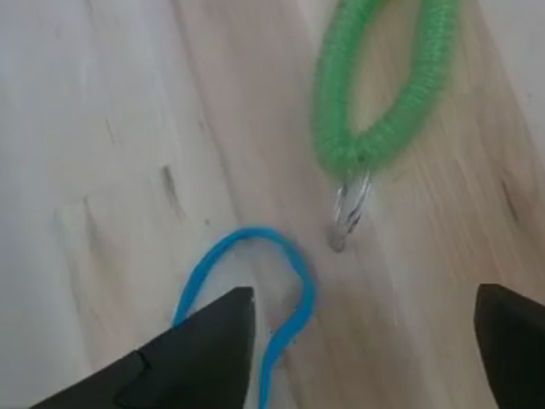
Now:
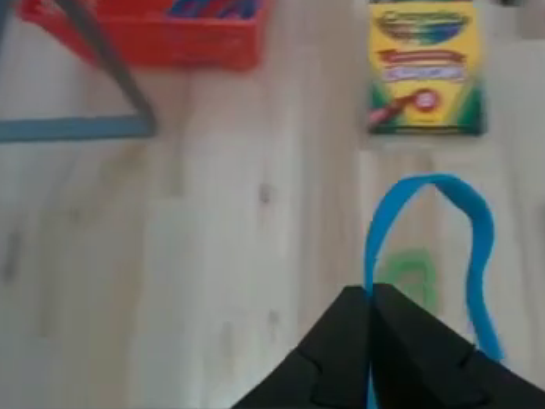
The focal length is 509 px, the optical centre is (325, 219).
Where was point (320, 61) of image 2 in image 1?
out of view
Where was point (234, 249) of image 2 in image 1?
[59, 82]
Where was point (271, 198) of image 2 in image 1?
out of view
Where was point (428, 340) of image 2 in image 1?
on the gripper
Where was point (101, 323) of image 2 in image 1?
out of view
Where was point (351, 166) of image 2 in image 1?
out of view
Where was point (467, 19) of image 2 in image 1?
out of view
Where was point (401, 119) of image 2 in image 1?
out of view
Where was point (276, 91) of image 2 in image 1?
out of view
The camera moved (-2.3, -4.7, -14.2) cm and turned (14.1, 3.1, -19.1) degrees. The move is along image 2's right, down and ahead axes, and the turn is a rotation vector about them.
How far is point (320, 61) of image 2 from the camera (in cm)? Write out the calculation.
Match in image 1: out of view, so can't triangulate
Estimated depth: about 34.1 cm
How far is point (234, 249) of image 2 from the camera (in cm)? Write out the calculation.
Match in image 1: (59, 82)
Lens distortion: small
With the camera's turn undone = (59, 82) rotated by (-14.1, -3.1, 19.1) degrees = (77, 126)
Parallax in x = 77 - 234 = -157 px
Pixels from centre = 77 - 325 = -248 px
Depth = (focal length * move right - pixels from centre * move ahead) / parallax = (509 * (-2.3) - (-248) * (-14.2)) / (-157) = (-1170.7 - 3521.6) / (-157) = -4692.3 / (-157) = 29.9 cm
